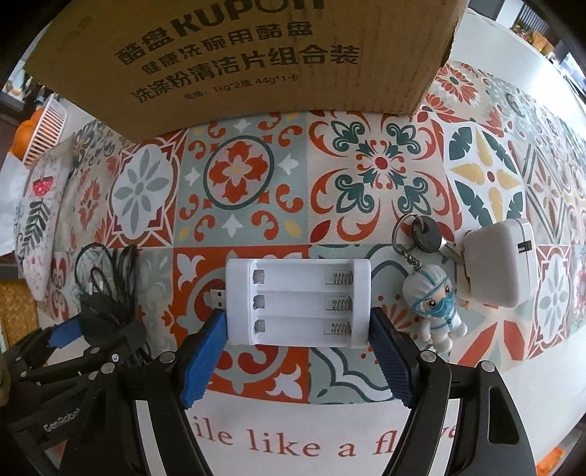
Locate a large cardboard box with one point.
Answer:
(238, 51)

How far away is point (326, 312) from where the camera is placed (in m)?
0.11

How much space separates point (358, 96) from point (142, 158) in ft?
0.58

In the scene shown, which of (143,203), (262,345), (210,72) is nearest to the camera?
(210,72)

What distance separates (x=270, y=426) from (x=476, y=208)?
8.05 inches

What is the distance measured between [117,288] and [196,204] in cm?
9.2

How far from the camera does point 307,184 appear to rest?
5.09 inches

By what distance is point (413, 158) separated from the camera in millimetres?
122

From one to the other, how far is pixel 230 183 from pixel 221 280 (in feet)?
0.20

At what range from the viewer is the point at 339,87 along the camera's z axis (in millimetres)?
103

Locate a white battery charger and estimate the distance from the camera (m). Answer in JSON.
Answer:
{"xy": [297, 302], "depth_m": 0.114}

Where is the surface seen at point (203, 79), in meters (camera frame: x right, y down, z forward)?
(-0.052, -0.097, 0.091)

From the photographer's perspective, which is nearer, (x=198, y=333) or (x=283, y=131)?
(x=198, y=333)

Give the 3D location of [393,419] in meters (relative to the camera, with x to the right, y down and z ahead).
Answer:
(0.065, 0.112, 0.111)

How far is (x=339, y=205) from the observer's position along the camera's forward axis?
126 millimetres

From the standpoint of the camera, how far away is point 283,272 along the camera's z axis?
115 millimetres

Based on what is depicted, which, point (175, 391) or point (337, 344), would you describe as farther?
point (337, 344)

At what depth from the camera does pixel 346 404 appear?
116 millimetres

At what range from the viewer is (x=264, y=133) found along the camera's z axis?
13.6cm

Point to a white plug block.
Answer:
(500, 266)
